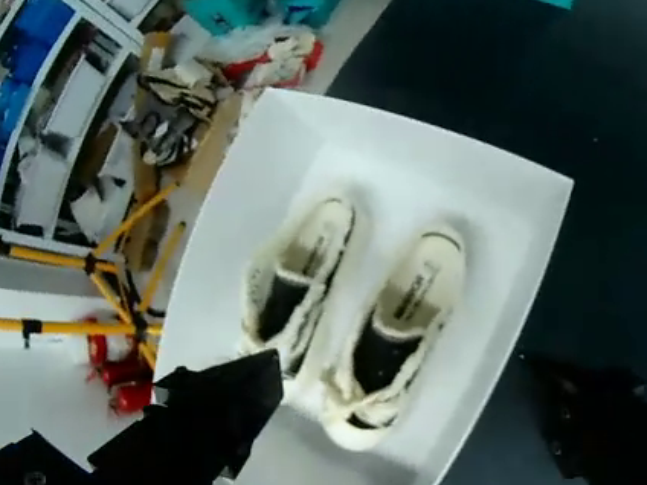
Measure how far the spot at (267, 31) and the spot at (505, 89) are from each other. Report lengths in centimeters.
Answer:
My estimate is 146.1 cm.
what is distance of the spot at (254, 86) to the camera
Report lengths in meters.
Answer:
The camera is 1.436 m from the spot at (254, 86).
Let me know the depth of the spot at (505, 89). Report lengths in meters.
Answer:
Approximately 0.334 m.
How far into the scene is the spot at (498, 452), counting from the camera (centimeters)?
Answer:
Around 26.9 cm.
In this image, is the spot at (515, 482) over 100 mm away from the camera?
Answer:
Yep.
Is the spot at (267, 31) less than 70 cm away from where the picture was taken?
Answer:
Nope.
